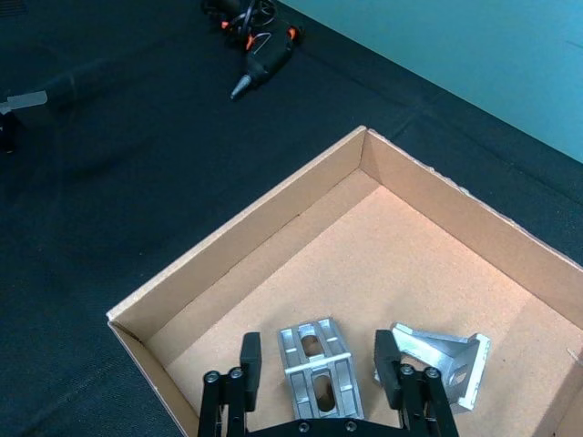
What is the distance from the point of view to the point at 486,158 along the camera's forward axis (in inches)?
11.38

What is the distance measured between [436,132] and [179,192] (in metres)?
0.219

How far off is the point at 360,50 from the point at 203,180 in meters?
0.223

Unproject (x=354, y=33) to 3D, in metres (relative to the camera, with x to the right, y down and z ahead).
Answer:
(0.071, -0.208, 0.397)

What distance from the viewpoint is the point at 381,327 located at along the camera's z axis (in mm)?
214

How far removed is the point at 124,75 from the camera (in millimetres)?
353

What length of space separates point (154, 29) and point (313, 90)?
205mm

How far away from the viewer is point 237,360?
20.4cm

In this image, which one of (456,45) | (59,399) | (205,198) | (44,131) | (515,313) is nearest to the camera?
(59,399)

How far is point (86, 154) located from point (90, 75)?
112 millimetres

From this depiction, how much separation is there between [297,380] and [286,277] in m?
0.071

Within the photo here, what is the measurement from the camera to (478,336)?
6.65 inches

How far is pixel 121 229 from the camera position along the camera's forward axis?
25.5 cm

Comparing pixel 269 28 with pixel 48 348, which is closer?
pixel 48 348

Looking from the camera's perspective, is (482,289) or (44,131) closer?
(482,289)

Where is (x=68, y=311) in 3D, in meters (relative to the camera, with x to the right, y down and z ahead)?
(-0.138, 0.058, 0.222)

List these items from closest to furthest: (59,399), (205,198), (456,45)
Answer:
(59,399)
(205,198)
(456,45)

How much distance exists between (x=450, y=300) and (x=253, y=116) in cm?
21.7

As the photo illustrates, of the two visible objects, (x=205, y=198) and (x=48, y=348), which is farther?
(x=205, y=198)

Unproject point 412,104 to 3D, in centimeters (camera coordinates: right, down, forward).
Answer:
(11.1, -10.5, 32.5)

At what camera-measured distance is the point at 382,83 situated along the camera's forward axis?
1.124ft

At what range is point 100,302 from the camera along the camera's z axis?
22.5 cm

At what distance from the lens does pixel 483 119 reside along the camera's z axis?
12.34 inches
